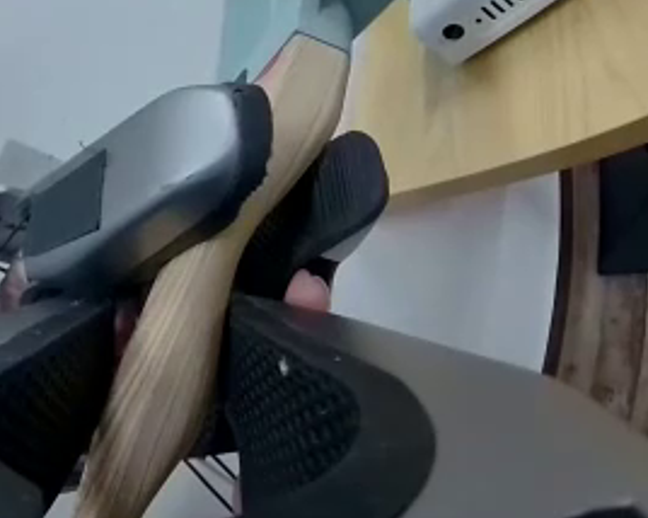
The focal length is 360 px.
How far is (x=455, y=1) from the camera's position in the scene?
29.9 centimetres

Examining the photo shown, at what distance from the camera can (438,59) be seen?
0.423 meters

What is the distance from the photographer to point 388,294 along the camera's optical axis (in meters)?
0.468

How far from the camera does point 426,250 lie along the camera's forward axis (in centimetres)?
44.7

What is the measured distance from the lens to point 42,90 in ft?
1.026

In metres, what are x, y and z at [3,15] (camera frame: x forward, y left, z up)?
(0.266, 0.391, 0.292)

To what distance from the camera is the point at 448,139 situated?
1.275 ft

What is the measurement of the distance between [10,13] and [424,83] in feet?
1.811

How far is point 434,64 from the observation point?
16.87 inches

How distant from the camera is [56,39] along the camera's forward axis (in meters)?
0.316

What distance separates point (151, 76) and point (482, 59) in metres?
0.396

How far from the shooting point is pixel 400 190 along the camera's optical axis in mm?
424

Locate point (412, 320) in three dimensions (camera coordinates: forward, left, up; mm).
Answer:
(440, -95, -67)

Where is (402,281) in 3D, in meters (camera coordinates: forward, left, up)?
(0.459, -0.088, -0.027)

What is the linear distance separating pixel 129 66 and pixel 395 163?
356mm
